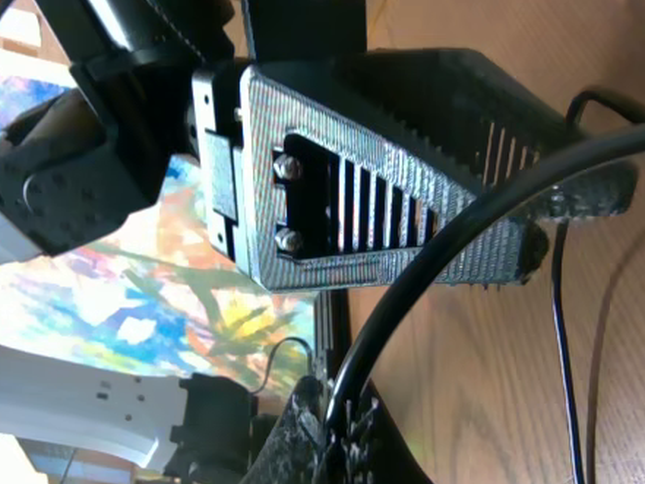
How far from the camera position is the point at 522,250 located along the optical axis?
0.320ft

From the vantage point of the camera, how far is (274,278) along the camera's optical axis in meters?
0.136

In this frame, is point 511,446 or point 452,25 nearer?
point 511,446

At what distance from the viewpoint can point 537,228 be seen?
0.098 m

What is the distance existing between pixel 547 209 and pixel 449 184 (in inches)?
2.33

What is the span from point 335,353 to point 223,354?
96.1cm

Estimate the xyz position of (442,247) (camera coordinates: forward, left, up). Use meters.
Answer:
(0.086, -0.022, -0.001)

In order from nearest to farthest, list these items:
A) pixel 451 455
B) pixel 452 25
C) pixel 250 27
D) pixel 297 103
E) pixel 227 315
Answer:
pixel 297 103 < pixel 250 27 < pixel 451 455 < pixel 452 25 < pixel 227 315

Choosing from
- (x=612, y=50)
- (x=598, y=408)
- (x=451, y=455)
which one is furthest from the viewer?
(x=451, y=455)

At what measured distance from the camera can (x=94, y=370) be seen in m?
0.395

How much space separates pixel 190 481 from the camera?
386mm

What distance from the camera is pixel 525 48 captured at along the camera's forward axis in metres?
0.326

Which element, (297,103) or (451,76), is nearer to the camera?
(297,103)

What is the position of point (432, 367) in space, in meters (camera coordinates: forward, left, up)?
(0.352, -0.082, -0.094)

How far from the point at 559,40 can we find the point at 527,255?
25.8cm

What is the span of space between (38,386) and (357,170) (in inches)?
14.14

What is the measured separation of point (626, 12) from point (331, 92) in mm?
222

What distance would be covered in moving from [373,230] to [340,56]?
69 millimetres

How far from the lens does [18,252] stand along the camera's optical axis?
240 mm

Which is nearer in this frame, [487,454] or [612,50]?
[612,50]

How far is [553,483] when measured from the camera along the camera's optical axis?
22.7 cm

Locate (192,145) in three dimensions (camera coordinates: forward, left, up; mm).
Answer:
(218, 60, 44)

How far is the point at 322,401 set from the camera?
7.9 cm
